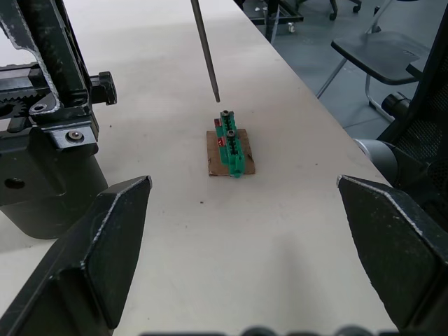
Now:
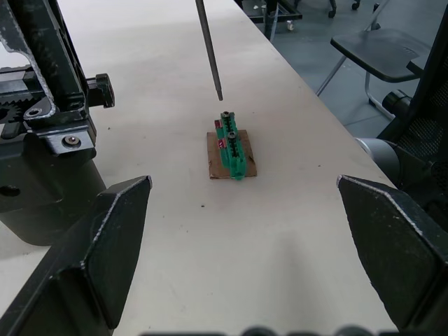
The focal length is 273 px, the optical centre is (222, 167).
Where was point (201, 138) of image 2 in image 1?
[201, 136]
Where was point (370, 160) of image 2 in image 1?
[368, 161]
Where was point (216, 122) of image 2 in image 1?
[216, 120]
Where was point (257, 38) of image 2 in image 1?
[258, 40]
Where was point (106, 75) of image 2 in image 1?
[108, 73]
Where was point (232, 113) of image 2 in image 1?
[232, 112]
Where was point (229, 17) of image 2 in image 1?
[229, 18]
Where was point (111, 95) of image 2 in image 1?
[113, 92]
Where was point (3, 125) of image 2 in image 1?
[9, 120]
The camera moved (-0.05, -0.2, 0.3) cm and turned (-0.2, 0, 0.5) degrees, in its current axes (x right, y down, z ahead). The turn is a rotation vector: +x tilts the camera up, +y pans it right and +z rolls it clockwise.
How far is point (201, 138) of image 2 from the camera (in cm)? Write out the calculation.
Same point in image 1: (201, 136)
Lens distortion: small
With the camera's turn undone = (201, 136) rotated by (0.2, 0, -0.5) degrees = (201, 135)
Shift in y = 135 − 138 = -3 px, too small to triangulate
Depth by eye ≈ 18.3 cm
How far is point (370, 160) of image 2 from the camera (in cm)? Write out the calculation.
Same point in image 1: (368, 161)
Lens distortion: small
With the camera's turn undone = (368, 161) rotated by (0.2, 0, -0.5) degrees = (368, 159)
Shift in x = 368 − 370 = -2 px, too small to triangulate
Depth by eye ≈ 16.6 cm
